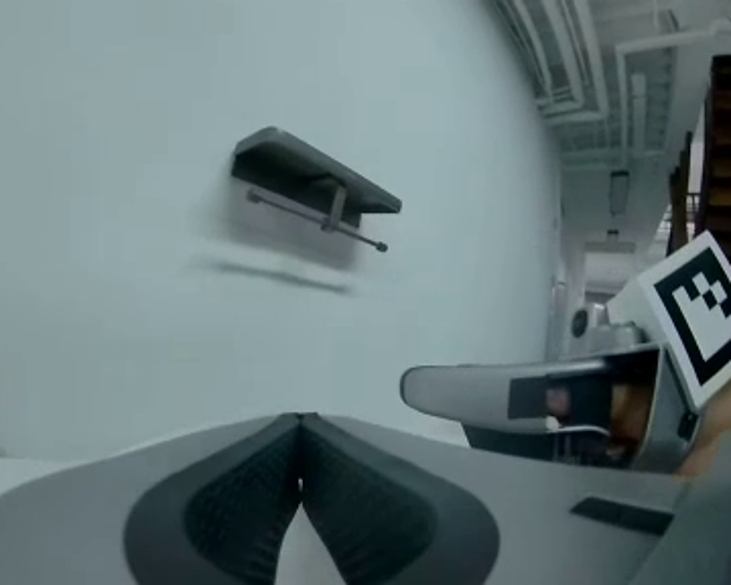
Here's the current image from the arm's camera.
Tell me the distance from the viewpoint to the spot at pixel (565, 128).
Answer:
Approximately 2.54 meters
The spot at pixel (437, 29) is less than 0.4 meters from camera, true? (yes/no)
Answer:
No
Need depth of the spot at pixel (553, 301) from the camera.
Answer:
Approximately 2.50 meters
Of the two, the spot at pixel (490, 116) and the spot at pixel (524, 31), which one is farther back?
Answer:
The spot at pixel (524, 31)
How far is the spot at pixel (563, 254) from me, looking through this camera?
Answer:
Approximately 2.89 meters
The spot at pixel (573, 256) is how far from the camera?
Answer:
Approximately 3.53 meters
